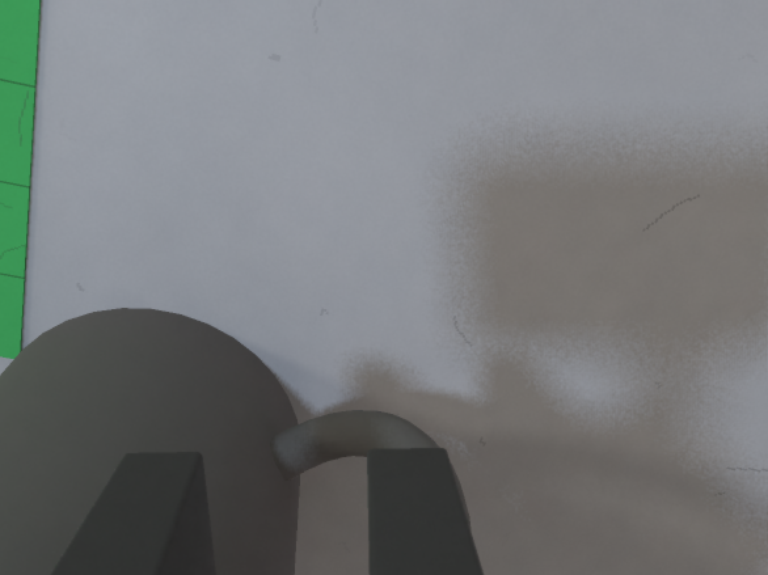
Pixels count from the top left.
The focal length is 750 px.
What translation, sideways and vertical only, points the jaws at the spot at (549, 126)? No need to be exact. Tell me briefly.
The move is 2in right and 1in up.
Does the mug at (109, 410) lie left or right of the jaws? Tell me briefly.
Left for the mug at (109, 410).
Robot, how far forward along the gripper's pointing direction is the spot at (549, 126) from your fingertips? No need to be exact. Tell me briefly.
Around 4in forward.
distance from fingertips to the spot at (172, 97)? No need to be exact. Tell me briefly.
Something like 4in.
